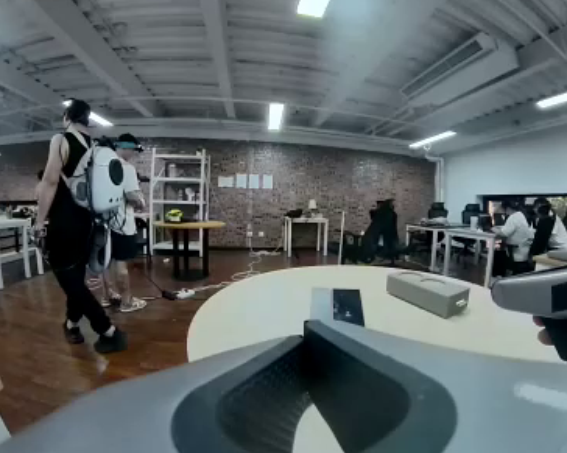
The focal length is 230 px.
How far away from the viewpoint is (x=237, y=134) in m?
4.52

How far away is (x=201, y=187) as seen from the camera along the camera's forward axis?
13.151 feet

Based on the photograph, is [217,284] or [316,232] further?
[316,232]

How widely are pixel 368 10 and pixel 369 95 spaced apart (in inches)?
76.31

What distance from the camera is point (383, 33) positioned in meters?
1.68

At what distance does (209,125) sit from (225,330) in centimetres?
470.7

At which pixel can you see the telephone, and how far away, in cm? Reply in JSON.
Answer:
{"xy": [343, 307], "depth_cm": 49.9}

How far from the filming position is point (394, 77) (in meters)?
2.71

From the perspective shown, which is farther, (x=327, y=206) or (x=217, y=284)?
(x=327, y=206)

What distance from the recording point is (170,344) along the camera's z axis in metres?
1.57

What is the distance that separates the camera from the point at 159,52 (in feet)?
7.73

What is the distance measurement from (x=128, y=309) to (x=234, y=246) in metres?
2.88

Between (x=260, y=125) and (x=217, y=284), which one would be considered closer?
(x=217, y=284)

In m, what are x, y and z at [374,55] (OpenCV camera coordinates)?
(0.930, -1.766, 1.951)

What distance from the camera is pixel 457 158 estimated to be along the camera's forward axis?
14.645 ft

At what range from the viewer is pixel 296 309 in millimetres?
663

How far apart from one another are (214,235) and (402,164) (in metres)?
4.61

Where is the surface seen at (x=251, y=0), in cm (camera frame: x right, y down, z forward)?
(-33.2, -205.8, 159.7)
